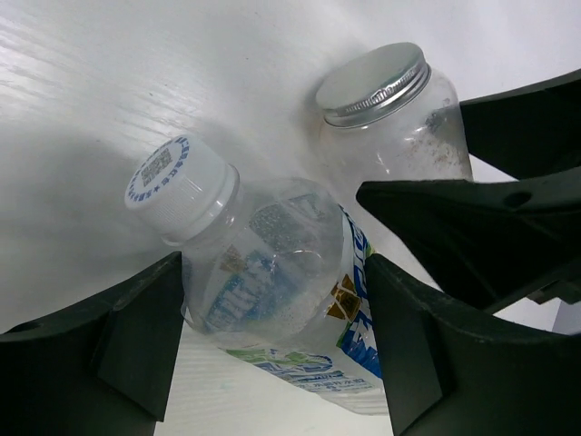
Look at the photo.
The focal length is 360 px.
> The surface at (197, 391) to the surface at (546, 344), how far?
They're about 184 mm apart.
> Is the camera more than 400 mm away from the surface at (197, 391)?
No.
> How far away does the surface at (46, 192) sit from the point where this was shot?
Its depth is about 131 mm.
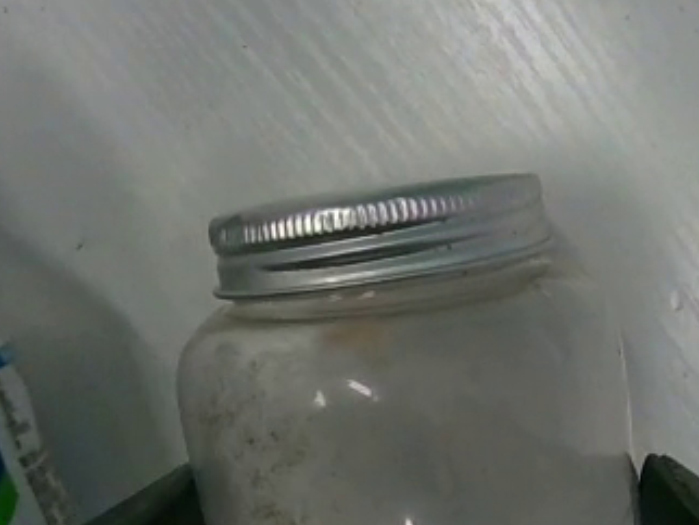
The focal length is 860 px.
> The surface at (77, 113) to the surface at (695, 146), how far?
They're about 124 mm apart.
> Is the camera more than 200 mm away from the surface at (695, 146)?
No.
> How far away does the surface at (645, 287) sit from the point where this was shot?
Its depth is about 165 mm.
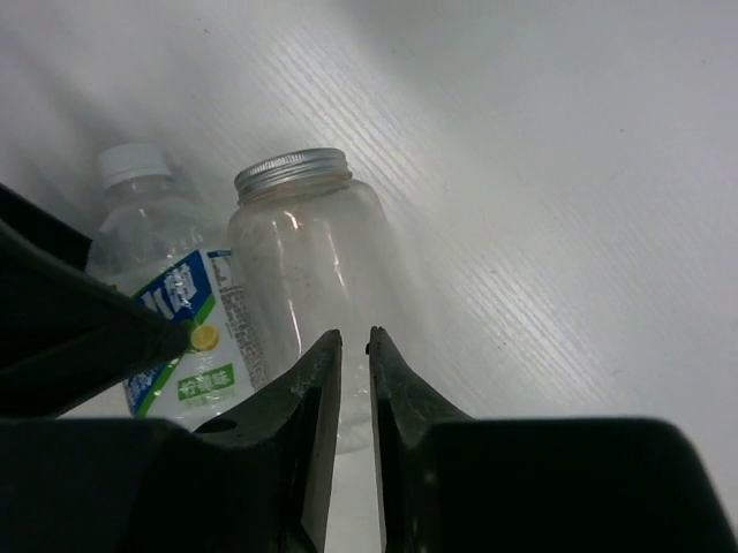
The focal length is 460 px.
> The surface at (542, 265) to the surface at (89, 192), how far?
They're about 256 mm apart.
> Is the camera more than 100 mm away from the surface at (551, 389)?
Yes.
> How far away does the surface at (542, 265) sit from the point where this was shot?
Its depth is about 243 mm.
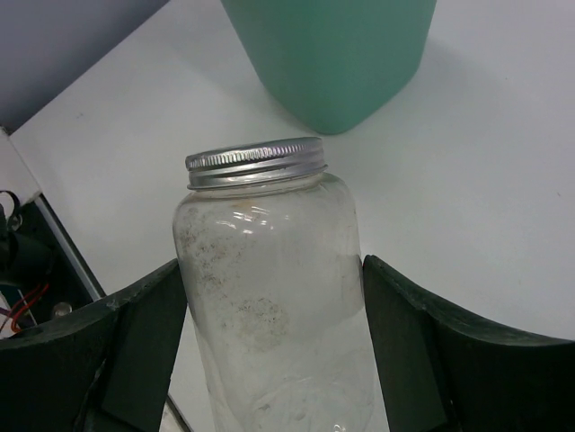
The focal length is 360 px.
> The surface at (271, 116) to the surface at (105, 290), how far?
They're about 310 mm apart.
> Is the camera more than 700 mm away from the surface at (425, 271)?
No.
> How far away does the surface at (271, 116) sit from the point where this was shot?
Its depth is about 478 mm.
